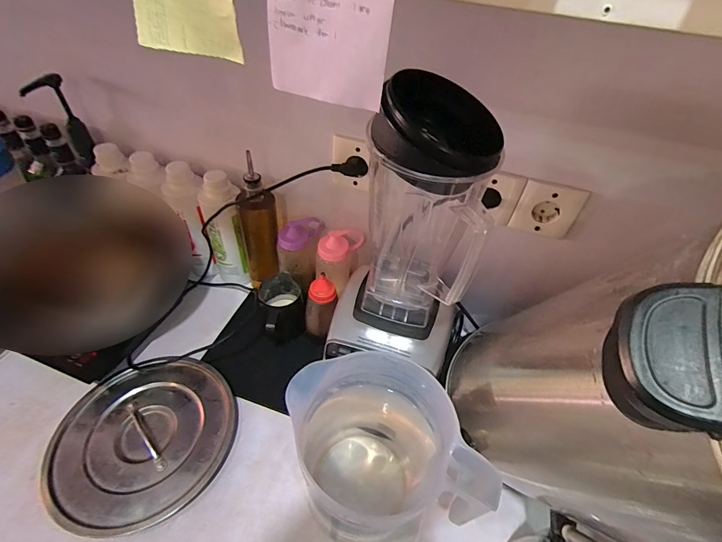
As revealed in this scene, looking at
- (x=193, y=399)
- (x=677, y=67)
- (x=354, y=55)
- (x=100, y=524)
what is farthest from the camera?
(x=193, y=399)

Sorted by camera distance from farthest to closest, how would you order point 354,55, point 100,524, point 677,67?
point 100,524, point 677,67, point 354,55

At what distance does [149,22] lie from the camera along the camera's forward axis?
22.5 cm

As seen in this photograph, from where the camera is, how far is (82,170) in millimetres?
807

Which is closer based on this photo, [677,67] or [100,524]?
[677,67]

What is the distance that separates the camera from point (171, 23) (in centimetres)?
22.9

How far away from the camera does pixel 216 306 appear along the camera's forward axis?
0.77 meters

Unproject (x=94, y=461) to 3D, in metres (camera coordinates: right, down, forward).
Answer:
(-0.411, 0.294, 0.564)

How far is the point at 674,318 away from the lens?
0.572ft

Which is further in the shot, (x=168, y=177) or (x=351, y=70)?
(x=168, y=177)

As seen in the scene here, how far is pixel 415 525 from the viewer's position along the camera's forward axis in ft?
1.73

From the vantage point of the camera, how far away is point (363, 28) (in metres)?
0.20

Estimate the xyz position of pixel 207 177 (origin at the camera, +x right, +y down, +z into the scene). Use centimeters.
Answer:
(-27.8, -17.0, 66.2)

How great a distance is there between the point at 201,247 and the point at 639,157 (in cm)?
77.9

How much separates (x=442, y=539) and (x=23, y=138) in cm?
108.6

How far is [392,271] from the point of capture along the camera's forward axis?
1.904 ft

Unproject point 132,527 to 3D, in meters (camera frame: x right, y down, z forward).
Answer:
(-0.315, 0.354, 0.503)

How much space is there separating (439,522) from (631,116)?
0.63 m

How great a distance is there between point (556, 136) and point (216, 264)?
0.69 m

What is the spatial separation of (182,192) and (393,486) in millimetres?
630

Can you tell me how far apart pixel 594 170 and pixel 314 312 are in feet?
1.62

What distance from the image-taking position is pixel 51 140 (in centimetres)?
74.7

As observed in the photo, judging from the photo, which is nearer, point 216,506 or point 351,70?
point 351,70
